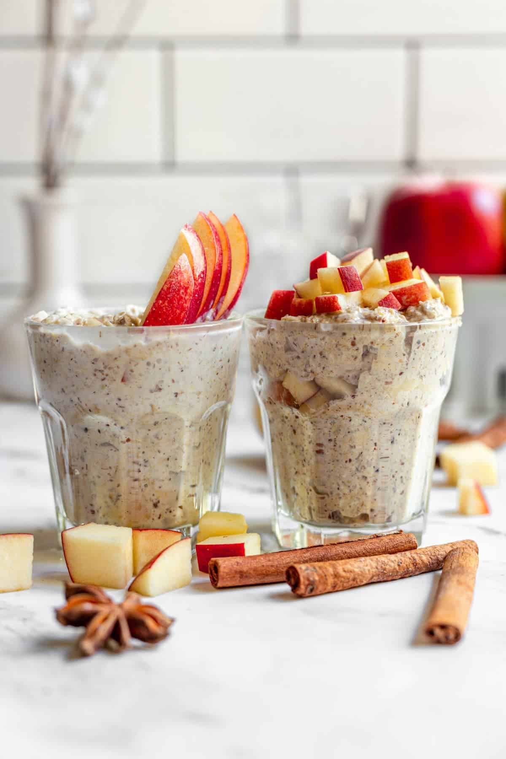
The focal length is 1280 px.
The glass cup at [348, 423] is roughly 0.083 m across.
From one end to the other, the star anise pod is roughly 0.038 m.
End to end, the cinnamon stick at [312, 554] spans about 0.077 m.
Out of the fanned apple slice at [210, 259] and the star anise pod, the one further from the camera is the fanned apple slice.
In real life, the glass tumbler with apple slices at [143, 391] is about 0.125 m long.
The distance from the camera to the glass tumbler with apple slices at [143, 391] is 0.483 m.
